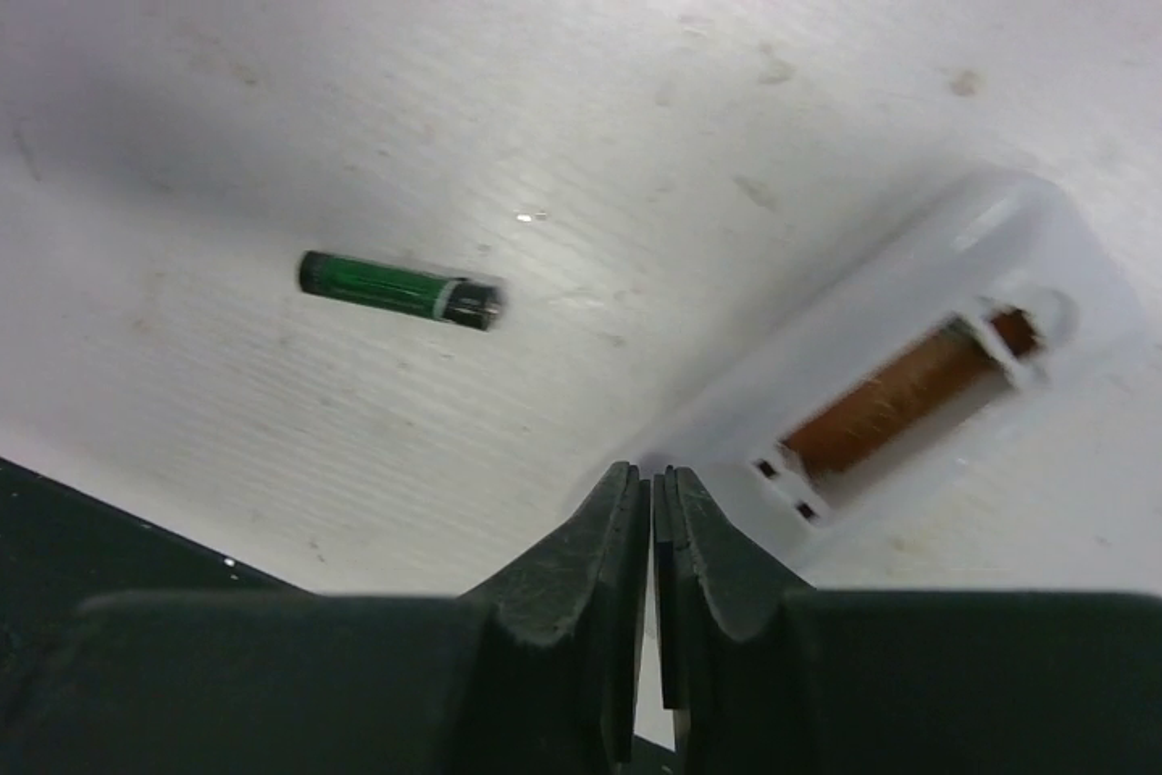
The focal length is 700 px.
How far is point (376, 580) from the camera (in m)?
0.196
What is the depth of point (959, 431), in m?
0.141
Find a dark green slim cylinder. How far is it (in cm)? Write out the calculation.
Position in the image: (423, 294)
Edges: (301, 268), (500, 309)
Span in the image = sqrt((500 - 301)^2 + (309 - 268)^2) = 203 px
Physical span: about 4.4 cm
Distance = focal length * physical span / span in the image = 700 * 4.4 / 203 = 15.2 cm
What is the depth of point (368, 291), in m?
0.152
